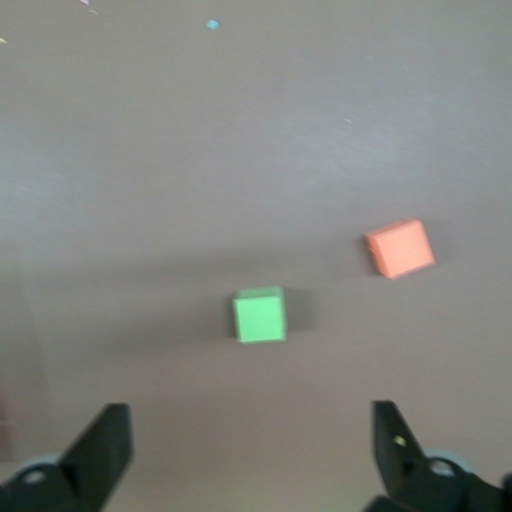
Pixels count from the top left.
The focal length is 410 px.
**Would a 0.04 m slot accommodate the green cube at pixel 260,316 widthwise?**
no

